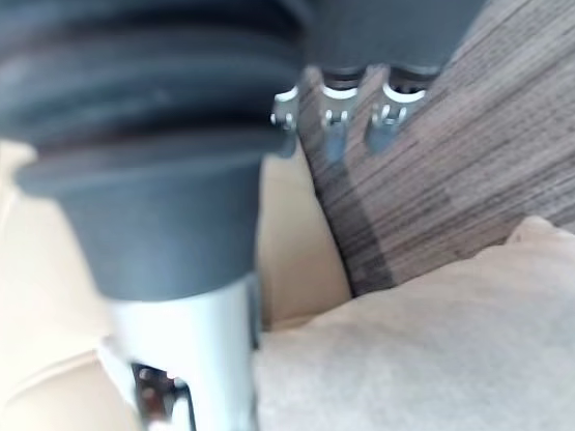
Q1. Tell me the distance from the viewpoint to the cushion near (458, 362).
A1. 13.0 cm

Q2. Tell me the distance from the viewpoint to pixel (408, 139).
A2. 43.1 cm

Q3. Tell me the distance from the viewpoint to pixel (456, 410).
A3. 11.4 cm

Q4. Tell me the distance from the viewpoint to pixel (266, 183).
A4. 41.1 cm

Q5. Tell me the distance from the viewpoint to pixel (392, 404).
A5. 12.4 cm

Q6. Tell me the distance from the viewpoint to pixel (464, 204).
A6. 37.1 cm

